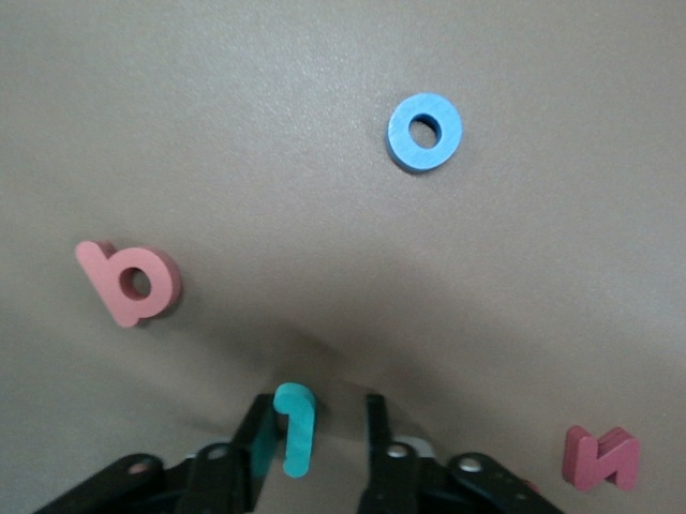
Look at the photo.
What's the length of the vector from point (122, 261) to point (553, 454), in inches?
6.9 inches
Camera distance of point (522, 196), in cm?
14.8 centimeters
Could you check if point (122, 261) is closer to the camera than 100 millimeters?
no
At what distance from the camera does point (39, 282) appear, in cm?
14.6 centimeters
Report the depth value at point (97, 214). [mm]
144 millimeters
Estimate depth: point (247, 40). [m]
0.138 meters
